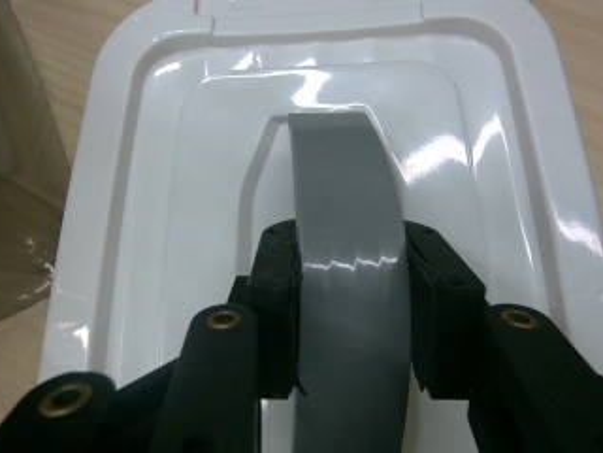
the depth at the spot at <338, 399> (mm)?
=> It's 81 mm away.
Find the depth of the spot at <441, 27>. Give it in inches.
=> That's 6 in.
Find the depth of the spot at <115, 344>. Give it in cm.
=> Roughly 12 cm.
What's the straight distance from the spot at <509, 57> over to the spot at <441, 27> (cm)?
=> Estimated: 3 cm.
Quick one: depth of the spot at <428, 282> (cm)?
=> I'd say 8 cm.
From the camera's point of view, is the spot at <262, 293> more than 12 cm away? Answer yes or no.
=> No
